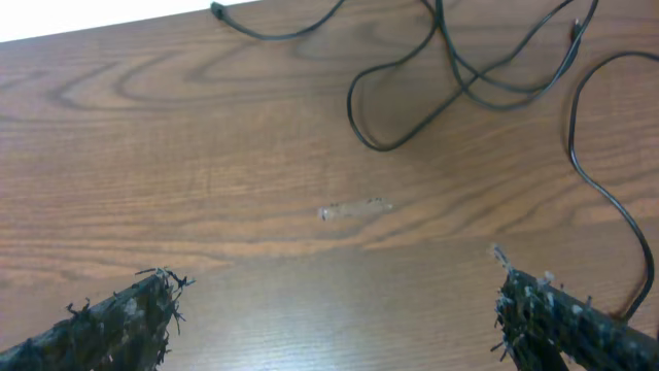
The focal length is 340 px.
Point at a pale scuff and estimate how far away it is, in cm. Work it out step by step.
Position in the image: (354, 209)
Endpoints: (317, 213), (392, 203)
Span in pixels = sqrt((392 - 317)^2 + (213 - 203)^2) = 76 px
Actual span: about 8.5 cm
Depth = focal length * actual span / span in pixels = 340 * 8.5 / 76 = 38.0 cm
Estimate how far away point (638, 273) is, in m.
0.33
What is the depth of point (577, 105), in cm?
38.0
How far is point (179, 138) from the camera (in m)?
0.42
